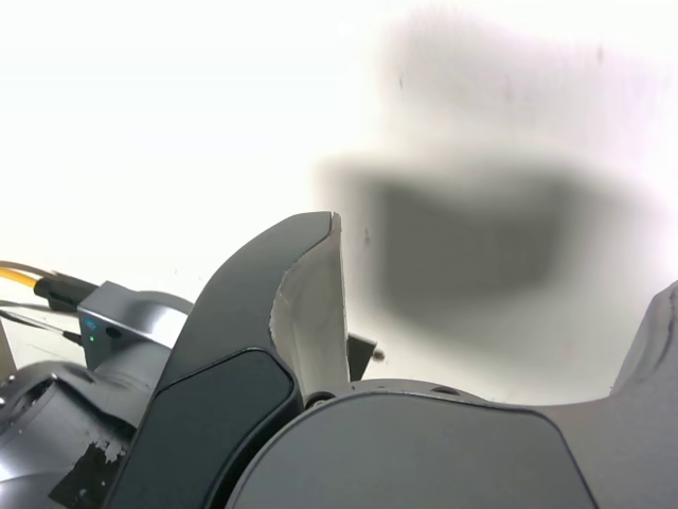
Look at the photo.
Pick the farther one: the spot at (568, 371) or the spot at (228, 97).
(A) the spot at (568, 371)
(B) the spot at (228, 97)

A

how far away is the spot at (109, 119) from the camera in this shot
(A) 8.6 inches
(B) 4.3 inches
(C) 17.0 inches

A

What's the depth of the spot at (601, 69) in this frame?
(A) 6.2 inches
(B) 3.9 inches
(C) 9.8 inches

A

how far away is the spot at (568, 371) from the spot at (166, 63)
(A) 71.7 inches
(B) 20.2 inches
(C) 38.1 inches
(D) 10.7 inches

D

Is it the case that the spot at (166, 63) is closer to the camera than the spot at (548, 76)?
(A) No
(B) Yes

A

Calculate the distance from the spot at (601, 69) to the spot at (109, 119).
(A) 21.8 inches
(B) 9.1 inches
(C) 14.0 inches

B

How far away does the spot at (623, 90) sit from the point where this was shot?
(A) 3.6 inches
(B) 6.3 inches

B

